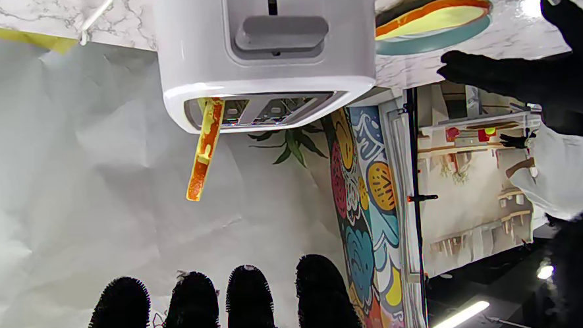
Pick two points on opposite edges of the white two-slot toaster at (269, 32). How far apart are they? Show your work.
Real span ≈ 12.4 cm
Endpoints: (156, 37), (374, 29)
Span in the image = √((374 − 156)² + (37 − 29)²) = 218 px
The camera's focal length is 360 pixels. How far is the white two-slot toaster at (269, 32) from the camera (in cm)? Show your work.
Distance from the camera = focal length × real span ÷ span in the image = 360 × 12.4 ÷ 218 = 20.5 cm
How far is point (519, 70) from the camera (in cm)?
37.7
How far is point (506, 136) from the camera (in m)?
2.65
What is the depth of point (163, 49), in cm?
20.0
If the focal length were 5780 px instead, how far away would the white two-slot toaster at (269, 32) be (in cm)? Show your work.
Distance from the camera = focal length × real span ÷ span in the image = 5780 × 12.4 ÷ 218 = 328.8 cm
